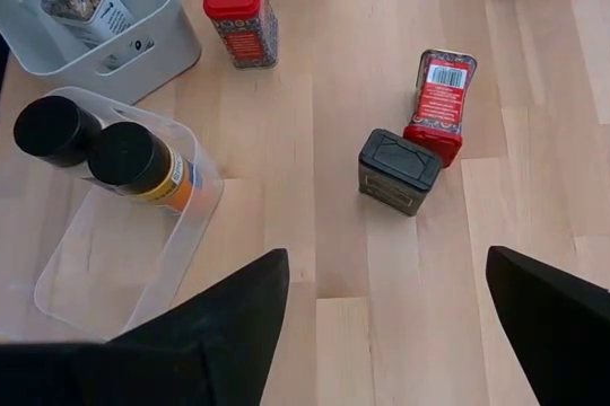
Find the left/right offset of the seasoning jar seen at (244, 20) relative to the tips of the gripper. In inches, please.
left 4.1 inches
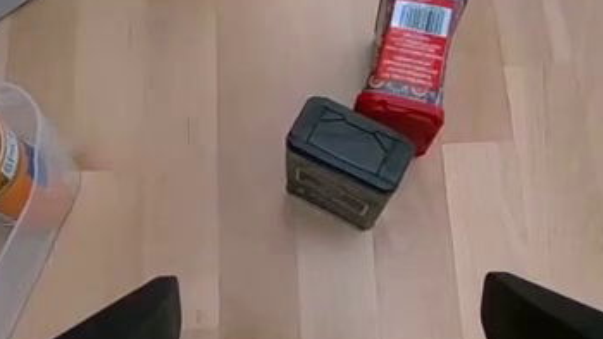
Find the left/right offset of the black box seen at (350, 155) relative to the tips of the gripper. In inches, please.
right 1.0 inches
